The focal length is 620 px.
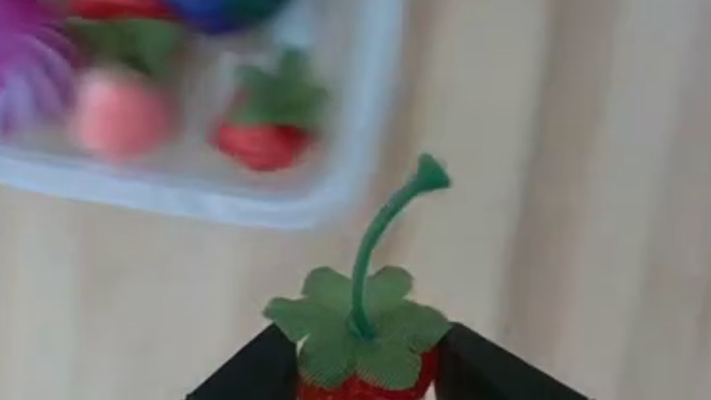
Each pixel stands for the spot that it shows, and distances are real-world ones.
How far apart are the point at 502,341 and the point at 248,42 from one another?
0.141 metres

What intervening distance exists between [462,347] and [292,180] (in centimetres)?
13.9

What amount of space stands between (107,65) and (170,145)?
39mm

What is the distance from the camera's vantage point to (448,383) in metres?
0.095

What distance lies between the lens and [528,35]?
8.58 inches

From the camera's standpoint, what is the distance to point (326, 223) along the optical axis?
225 millimetres

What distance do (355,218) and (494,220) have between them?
4.9 centimetres

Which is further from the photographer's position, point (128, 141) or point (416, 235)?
point (416, 235)

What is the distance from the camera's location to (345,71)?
222 millimetres

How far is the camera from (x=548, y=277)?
22.1cm

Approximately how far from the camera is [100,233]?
230mm

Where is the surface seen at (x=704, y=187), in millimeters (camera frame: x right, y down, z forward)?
(118, -4, 217)

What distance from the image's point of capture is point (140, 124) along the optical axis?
0.203m

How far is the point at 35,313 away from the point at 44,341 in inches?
0.47

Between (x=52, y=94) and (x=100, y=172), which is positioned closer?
(x=52, y=94)

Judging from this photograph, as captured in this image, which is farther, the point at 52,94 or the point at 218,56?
the point at 218,56

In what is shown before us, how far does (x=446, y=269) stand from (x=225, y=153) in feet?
0.297

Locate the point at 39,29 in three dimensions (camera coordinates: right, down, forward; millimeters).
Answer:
(-100, -54, 193)

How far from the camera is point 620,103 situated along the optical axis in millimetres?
217

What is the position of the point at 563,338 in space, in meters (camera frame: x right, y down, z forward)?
(0.074, 0.050, 0.222)

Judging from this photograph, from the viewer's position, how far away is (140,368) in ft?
0.760
